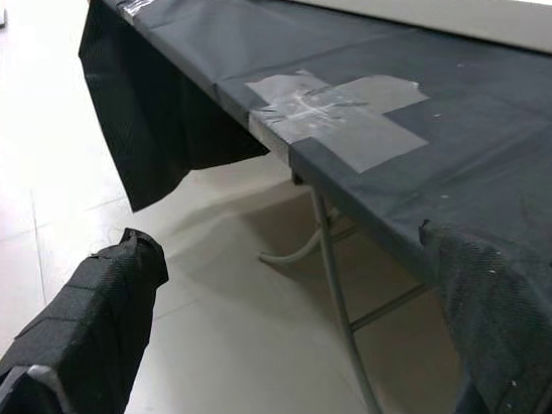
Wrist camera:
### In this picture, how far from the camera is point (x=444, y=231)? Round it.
0.10 metres

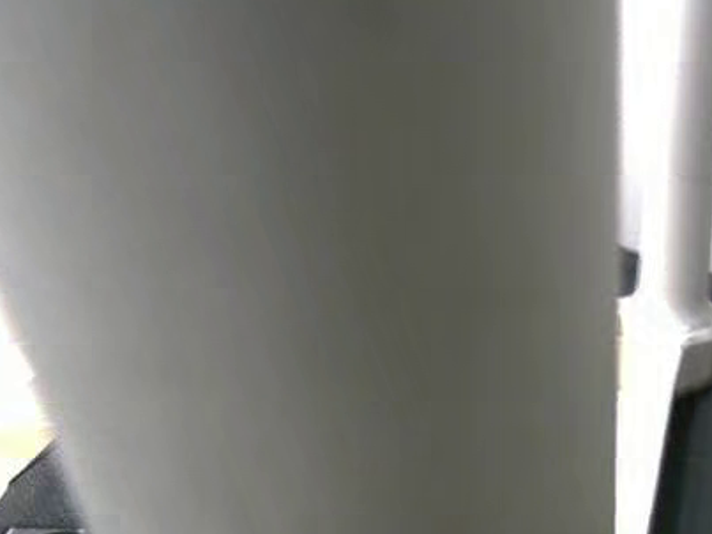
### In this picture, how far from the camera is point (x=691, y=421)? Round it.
0.37 metres

